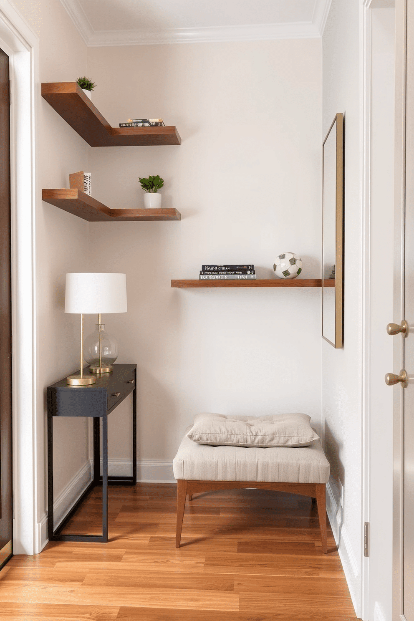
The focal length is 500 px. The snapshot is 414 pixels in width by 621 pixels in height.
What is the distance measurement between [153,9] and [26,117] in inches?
45.4

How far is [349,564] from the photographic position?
2.14 metres

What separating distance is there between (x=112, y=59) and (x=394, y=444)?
2.91 metres

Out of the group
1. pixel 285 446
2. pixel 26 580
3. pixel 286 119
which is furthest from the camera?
pixel 286 119

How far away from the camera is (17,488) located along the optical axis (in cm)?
235

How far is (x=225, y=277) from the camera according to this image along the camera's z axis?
300cm

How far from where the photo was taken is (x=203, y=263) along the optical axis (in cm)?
319

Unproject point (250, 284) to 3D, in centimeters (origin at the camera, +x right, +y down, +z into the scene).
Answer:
(25, -15, 296)

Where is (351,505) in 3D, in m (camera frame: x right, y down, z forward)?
(0.63, 0.84, 2.19)

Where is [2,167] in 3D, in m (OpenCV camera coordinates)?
(-0.90, -0.63, 2.22)

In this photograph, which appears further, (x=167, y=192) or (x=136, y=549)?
(x=167, y=192)

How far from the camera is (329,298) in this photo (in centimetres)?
266

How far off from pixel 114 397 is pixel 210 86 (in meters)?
2.00

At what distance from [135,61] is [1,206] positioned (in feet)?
5.07

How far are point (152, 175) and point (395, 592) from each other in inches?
103

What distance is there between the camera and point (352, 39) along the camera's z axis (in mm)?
2105

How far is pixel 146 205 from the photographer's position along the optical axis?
306 centimetres

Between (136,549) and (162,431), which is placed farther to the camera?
(162,431)

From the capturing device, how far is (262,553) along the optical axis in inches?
93.8

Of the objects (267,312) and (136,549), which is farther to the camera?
(267,312)

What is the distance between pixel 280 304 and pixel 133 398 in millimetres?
1103

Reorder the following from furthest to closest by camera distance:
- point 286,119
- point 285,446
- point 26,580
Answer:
1. point 286,119
2. point 285,446
3. point 26,580

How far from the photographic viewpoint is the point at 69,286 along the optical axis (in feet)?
8.42
